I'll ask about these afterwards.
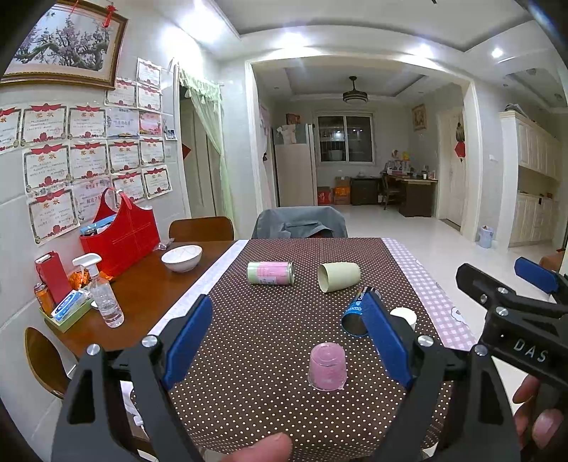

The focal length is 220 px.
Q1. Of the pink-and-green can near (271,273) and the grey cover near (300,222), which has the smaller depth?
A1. pink-and-green can

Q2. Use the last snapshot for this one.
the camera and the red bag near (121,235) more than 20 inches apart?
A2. Yes.

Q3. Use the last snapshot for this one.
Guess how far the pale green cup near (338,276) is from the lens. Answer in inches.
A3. 21.6

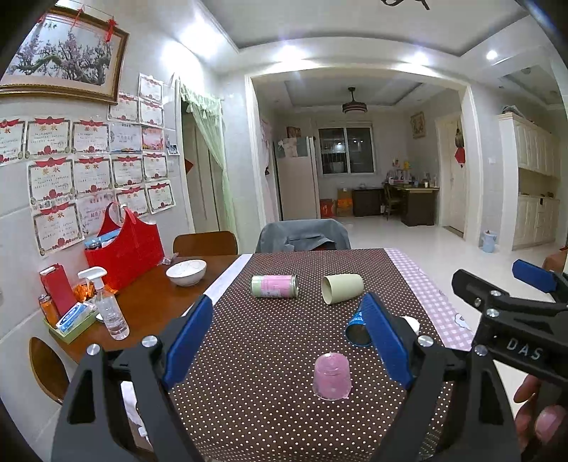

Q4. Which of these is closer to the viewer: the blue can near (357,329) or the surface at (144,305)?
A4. blue can near (357,329)

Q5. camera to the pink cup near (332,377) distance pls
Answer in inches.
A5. 10.9

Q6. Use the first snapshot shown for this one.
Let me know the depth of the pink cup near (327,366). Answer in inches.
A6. 11.1

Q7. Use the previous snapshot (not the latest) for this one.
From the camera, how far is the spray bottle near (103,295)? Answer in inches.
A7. 16.3

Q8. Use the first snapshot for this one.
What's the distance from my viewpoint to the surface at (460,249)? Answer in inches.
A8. 86.5

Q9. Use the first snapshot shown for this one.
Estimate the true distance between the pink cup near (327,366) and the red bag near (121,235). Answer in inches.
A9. 37.0

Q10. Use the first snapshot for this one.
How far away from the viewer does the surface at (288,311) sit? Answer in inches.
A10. 20.3

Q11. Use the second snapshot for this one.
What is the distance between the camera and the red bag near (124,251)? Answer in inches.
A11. 30.5

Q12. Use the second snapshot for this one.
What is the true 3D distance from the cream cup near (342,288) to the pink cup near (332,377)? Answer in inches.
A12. 11.5

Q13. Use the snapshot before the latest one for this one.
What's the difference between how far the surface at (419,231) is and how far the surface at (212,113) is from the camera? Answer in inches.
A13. 36.8

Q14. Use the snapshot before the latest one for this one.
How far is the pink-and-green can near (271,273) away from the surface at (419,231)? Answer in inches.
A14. 122.8

